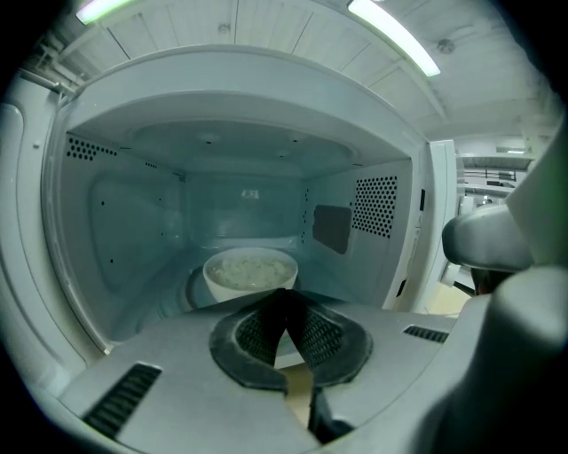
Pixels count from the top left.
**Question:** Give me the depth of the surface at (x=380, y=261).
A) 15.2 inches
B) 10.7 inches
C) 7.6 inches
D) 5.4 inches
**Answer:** D

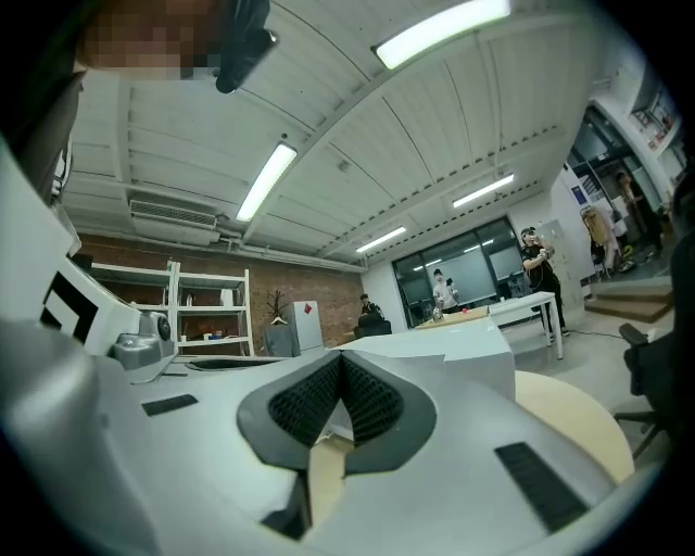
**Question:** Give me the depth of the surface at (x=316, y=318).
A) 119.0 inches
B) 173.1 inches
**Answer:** A

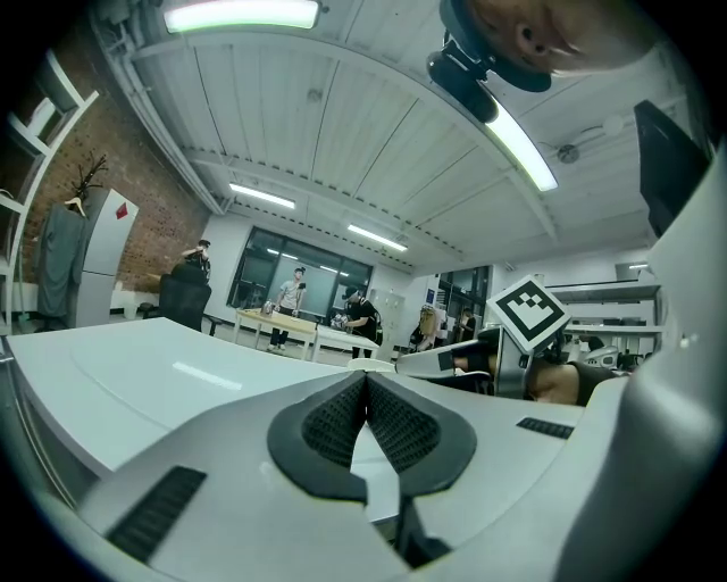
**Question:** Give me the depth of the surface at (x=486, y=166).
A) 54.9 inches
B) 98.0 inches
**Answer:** A

